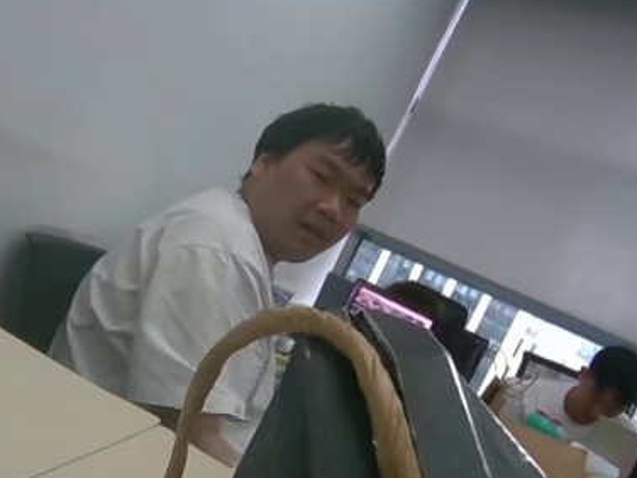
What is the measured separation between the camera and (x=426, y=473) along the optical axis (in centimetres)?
6.1

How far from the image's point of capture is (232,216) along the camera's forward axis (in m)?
0.910

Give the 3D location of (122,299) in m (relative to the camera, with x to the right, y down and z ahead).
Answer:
(-0.253, 0.079, 0.847)

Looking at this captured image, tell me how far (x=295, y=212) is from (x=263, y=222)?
0.051m

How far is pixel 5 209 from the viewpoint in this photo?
0.933m

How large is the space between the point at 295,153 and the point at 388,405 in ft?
2.982

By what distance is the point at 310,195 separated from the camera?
0.955m

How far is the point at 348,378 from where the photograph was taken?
0.069 m

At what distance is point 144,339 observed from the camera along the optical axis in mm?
806

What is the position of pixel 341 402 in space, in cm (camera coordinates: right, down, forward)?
(0.2, 1.6, 6.6)

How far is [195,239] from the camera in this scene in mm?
851

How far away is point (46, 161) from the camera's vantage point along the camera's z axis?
0.971 metres

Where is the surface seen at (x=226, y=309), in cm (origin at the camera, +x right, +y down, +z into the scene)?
(-11.7, 9.0, 83.5)

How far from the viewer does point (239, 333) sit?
0.100 m

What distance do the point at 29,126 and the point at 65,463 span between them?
568mm

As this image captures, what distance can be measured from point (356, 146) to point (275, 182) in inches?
4.96
